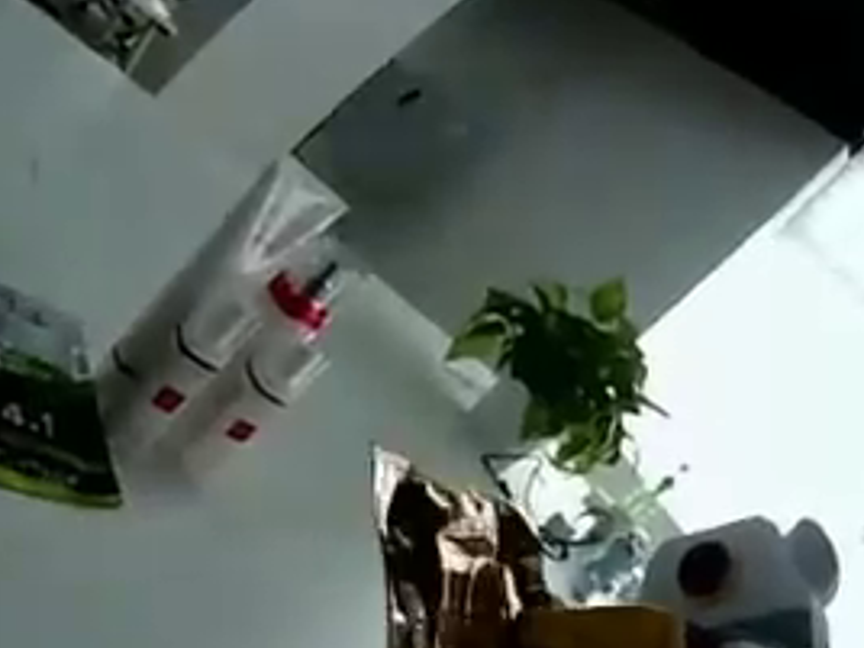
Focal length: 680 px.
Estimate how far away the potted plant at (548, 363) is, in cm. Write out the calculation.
Actual size ≈ 33.9 cm
Opposite edges: (528, 288), (578, 471)
Size in the image = sqrt((578 - 528)^2 + (471 - 288)^2) = 190 px
Depth = focal length * actual size / size in the image = 680 * 33.9 / 190 = 121.3 cm
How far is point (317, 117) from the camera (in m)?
2.872
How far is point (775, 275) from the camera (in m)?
2.382
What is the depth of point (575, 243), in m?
2.783
